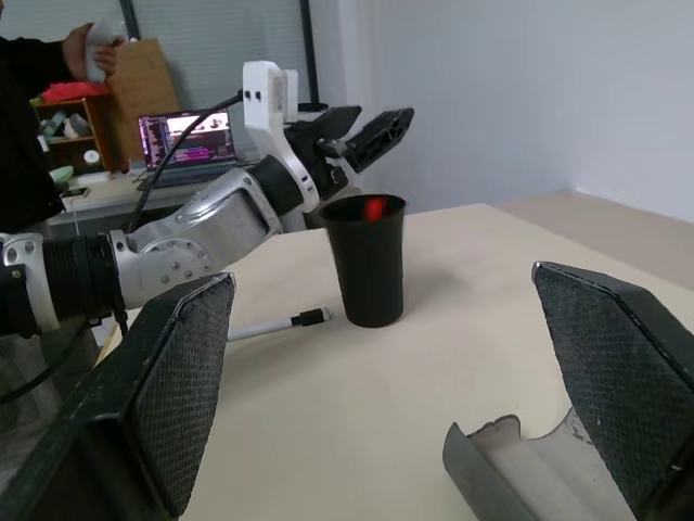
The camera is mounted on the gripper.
Measure the straight-line distance from the black cap near column 312, row 317 to the spot at column 561, row 294. Measure in inches. Use a full sentence. If something is missing from the image, reply 'none'.
Answer: The direct distance between the black cap near column 312, row 317 and the spot at column 561, row 294 works out to 14.0 inches.
